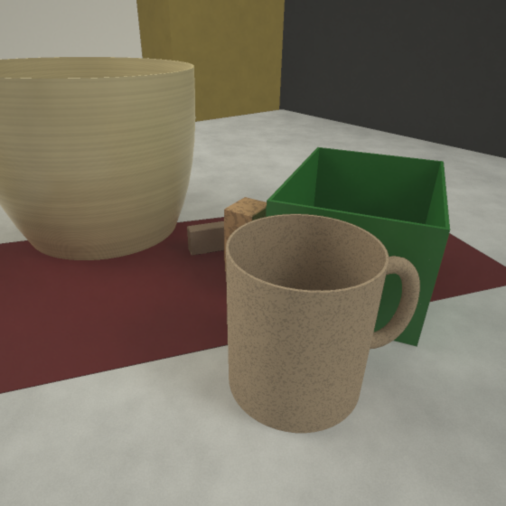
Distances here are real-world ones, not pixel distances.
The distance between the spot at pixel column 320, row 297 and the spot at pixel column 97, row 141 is 8.9 inches.
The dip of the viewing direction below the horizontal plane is 29°.
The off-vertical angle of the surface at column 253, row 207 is 90°.
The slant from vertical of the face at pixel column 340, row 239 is 0°.
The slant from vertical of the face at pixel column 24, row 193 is 9°.
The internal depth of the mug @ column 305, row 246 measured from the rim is 3.6 inches.
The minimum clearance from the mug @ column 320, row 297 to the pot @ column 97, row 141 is 5.7 inches.
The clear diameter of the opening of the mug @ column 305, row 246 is 3.2 inches.
